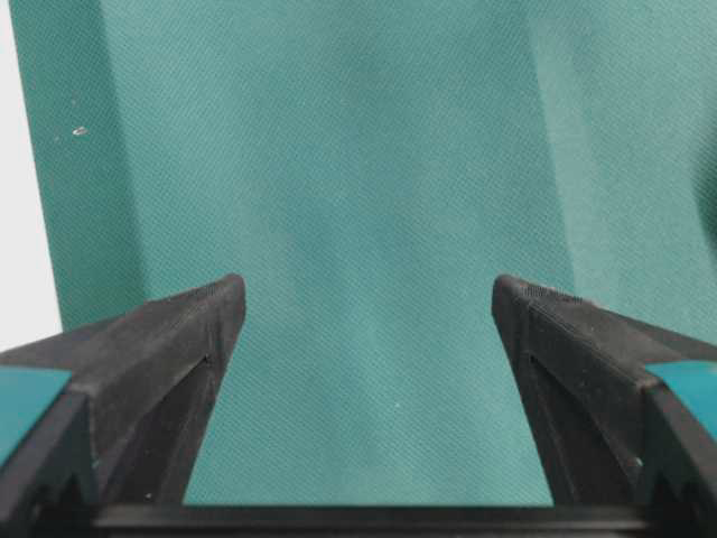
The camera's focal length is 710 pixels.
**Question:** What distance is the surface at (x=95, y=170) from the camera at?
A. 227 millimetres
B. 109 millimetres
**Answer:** A.

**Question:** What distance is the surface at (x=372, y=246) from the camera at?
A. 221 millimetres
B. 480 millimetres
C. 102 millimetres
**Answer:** A.

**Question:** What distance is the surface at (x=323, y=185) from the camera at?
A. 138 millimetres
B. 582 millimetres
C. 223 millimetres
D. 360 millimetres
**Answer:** C.

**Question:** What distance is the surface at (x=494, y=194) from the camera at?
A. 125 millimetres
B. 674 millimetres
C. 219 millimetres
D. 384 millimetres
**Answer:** C.

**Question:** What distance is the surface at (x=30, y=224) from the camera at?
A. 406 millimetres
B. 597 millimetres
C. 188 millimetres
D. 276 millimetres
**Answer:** C.

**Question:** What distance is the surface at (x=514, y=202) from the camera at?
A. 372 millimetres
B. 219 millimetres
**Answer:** B.

